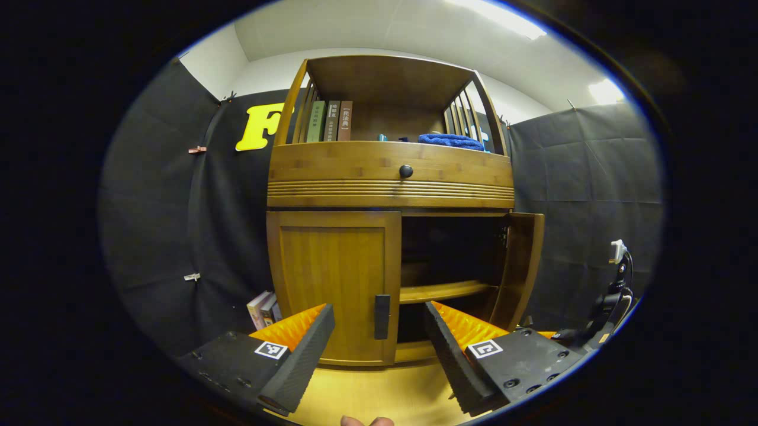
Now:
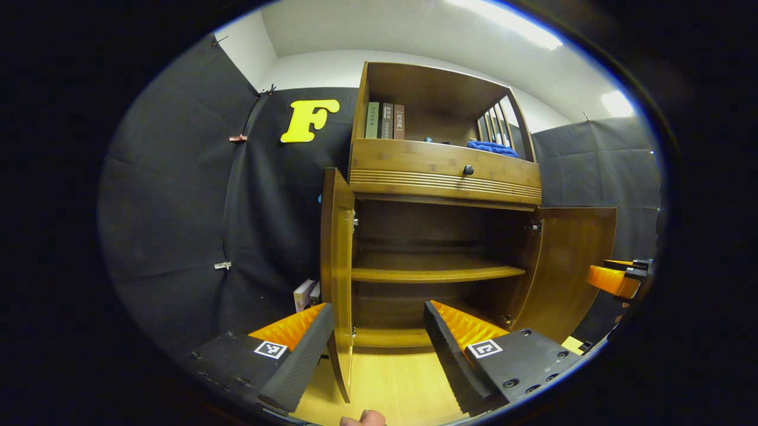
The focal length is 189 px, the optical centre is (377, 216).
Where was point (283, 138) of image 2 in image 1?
[238, 147]
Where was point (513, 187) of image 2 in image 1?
[473, 189]
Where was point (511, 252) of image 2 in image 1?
[479, 265]
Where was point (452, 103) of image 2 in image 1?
[411, 94]
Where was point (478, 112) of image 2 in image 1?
[443, 102]
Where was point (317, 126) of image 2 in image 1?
[270, 132]
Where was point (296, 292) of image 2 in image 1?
[249, 305]
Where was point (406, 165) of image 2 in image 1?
[327, 172]
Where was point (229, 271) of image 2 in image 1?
[198, 283]
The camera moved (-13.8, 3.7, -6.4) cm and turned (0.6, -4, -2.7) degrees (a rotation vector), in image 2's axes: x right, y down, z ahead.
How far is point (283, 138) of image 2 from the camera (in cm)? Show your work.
Match in image 1: (238, 147)
Lens distortion: too large to triangulate
Depth by eye ≈ 80.3 cm
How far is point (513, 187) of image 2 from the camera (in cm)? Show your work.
Match in image 1: (473, 189)
Lens distortion: too large to triangulate
Depth by eye ≈ 42.0 cm
